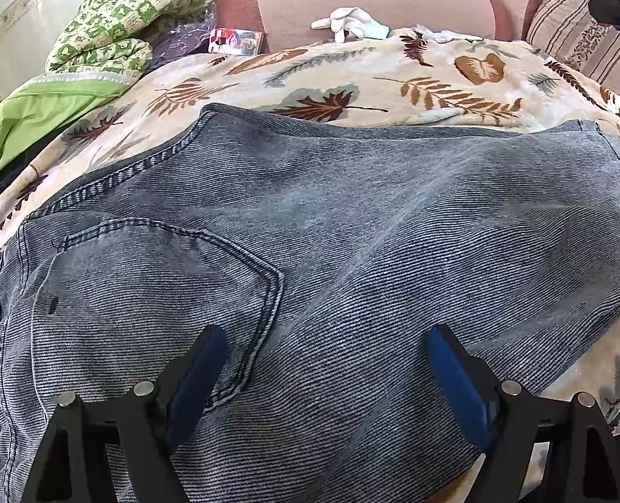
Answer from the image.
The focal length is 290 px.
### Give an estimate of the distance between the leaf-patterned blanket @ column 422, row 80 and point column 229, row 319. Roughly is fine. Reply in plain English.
Approximately 363 mm.

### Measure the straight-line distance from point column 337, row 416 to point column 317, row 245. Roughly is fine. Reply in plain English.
Around 83 mm.

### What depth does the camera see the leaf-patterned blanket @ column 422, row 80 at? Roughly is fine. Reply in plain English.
312 mm or so.

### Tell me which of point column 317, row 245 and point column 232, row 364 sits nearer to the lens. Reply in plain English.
The closer one is point column 232, row 364.

